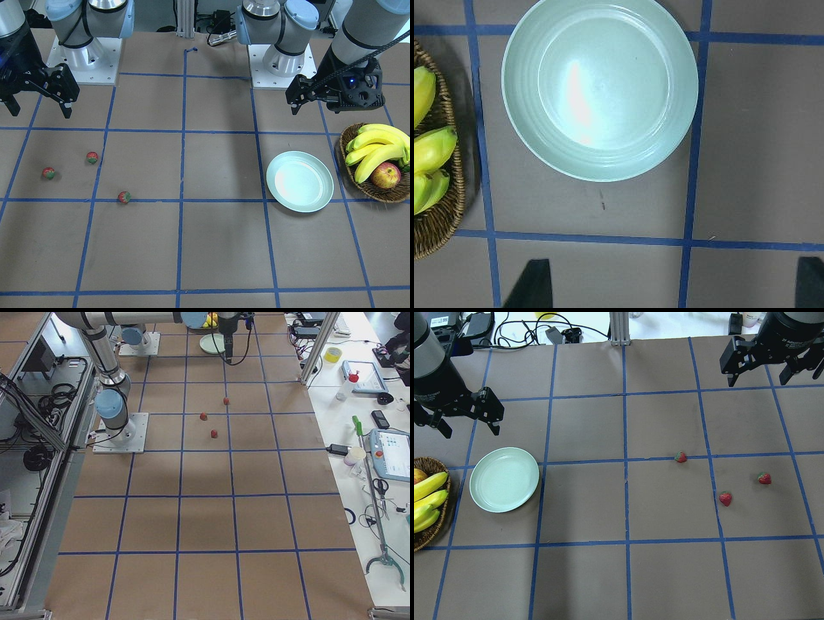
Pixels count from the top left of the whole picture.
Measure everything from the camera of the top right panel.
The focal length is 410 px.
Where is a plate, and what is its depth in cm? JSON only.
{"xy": [599, 80], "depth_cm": 42.3}
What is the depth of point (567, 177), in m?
0.467
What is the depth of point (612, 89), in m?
0.426
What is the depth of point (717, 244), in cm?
48.9
